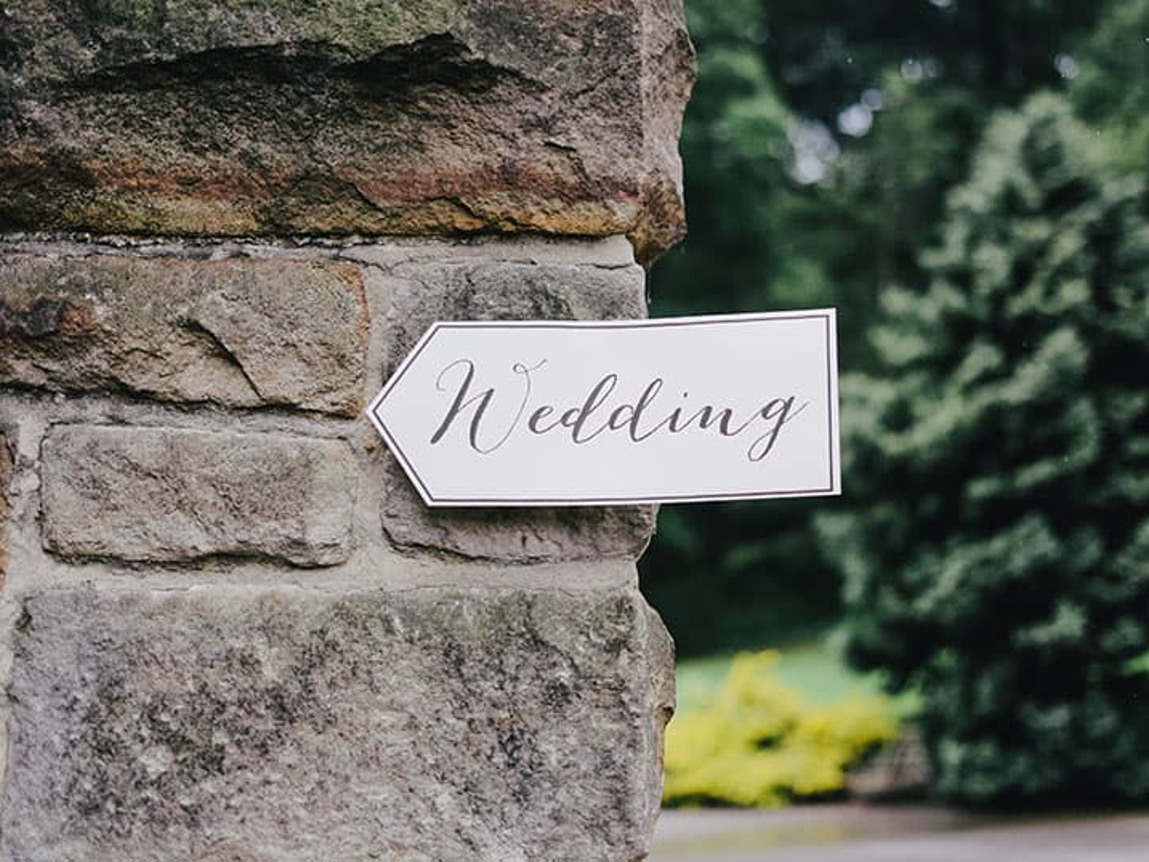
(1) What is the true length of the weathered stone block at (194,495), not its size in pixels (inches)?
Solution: 7 inches
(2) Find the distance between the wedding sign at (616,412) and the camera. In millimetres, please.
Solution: 1318 millimetres
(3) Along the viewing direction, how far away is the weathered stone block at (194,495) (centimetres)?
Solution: 132 centimetres
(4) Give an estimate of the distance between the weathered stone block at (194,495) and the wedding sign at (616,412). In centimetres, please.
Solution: 26 centimetres
